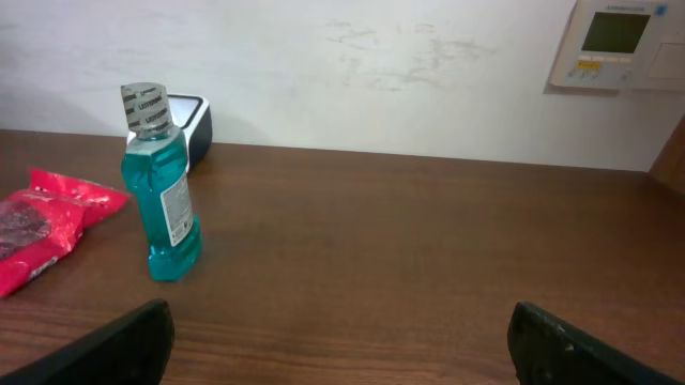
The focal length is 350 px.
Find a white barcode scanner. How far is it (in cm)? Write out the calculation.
Pixel: (188, 106)
Edges: (186, 95), (202, 157)
Span in the image = sqrt((202 - 186)^2 + (157 - 95)^2) = 64 px
Real span: about 10.2 cm
Distance from the camera = focal length * real span / span in the image = 350 * 10.2 / 64 = 55.8 cm
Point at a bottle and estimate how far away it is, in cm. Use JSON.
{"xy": [155, 158], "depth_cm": 27.1}
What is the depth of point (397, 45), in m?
0.55
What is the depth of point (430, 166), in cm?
59.9
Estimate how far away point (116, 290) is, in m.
0.32
